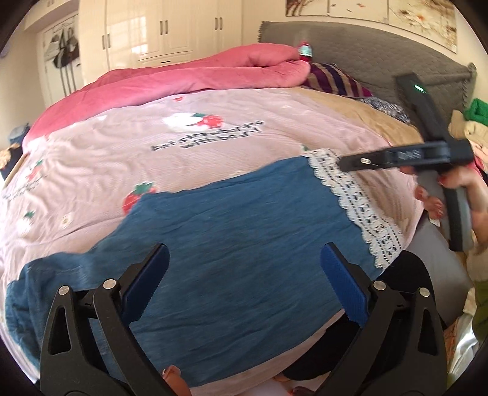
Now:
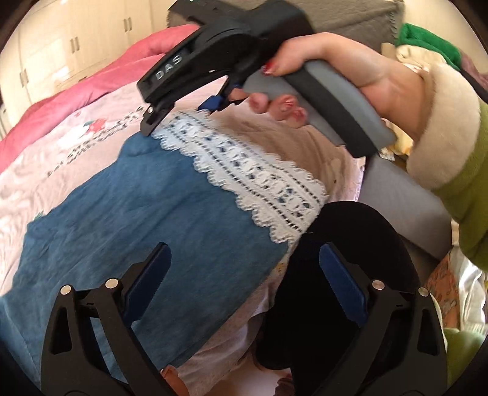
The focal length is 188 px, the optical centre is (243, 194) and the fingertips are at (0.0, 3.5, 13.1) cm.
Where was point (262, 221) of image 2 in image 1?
[373, 252]
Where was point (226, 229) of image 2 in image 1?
[353, 251]
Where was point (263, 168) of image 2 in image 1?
[376, 218]
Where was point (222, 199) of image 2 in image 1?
[355, 231]
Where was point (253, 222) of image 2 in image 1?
[369, 251]
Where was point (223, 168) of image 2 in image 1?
[354, 210]
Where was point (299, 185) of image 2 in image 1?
[394, 235]
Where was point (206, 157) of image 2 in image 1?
[346, 199]
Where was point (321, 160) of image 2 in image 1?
[400, 218]
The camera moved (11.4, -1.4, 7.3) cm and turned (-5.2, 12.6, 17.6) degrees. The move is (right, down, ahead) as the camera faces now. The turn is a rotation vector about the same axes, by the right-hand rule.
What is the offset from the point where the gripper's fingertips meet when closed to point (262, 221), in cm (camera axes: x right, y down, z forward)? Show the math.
Match in image 1: (373, 252)
Lens distortion: too large to triangulate
Estimated depth ≈ 14.8 cm
Right of the camera = (x − centre x) × depth ÷ focal length = (262 − 243) × 14.8 ÷ 188 = 1.5 cm
Down from the camera = (y − centre y) × depth ÷ focal length = (221 − 194) × 14.8 ÷ 188 = 2.1 cm
Offset = (right, down, depth) − fingertips = (1.5, 2.1, 14.8) − (0.0, 3.5, 13.1) = (1.5, -1.4, 1.7) cm
If I closed now, would that point be between the fingertips? no
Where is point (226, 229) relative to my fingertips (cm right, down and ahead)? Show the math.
Match in image 1: (353, 251)
Lens distortion: too large to triangulate
Estimated depth ≈ 14.1 cm
Right of the camera = (x − centre x) × depth ÷ focal length = (226 − 243) × 14.1 ÷ 188 = -1.3 cm
Down from the camera = (y − centre y) × depth ÷ focal length = (229 − 194) × 14.1 ÷ 188 = 2.6 cm
Offset = (right, down, depth) − fingertips = (-1.3, 2.6, 14.1) − (0.0, 3.5, 13.1) = (-1.3, -0.9, 1.0) cm
If I closed now, would that point be between the fingertips? maybe
